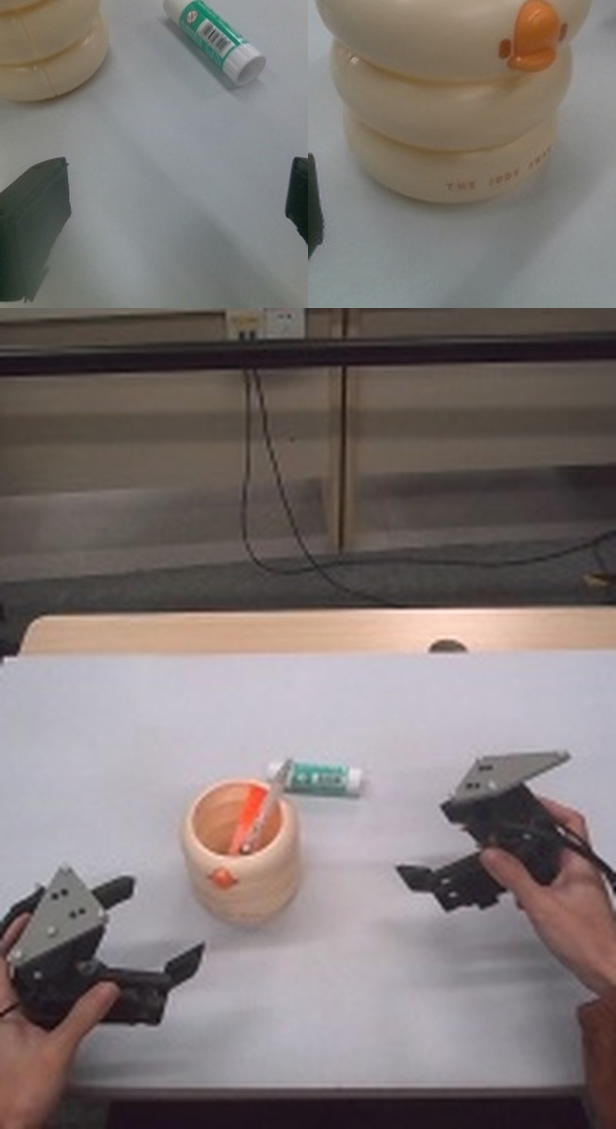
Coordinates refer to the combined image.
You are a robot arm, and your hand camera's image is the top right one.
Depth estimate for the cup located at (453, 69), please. 12.2 cm
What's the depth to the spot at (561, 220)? 17.9 cm
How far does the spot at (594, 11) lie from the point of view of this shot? 32.0 cm
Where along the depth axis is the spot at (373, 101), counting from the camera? 14.4 cm
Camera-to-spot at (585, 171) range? 20.0 cm
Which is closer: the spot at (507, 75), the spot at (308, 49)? the spot at (507, 75)
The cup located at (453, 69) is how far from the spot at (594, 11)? 24.2 cm
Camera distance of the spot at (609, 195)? 19.0 cm
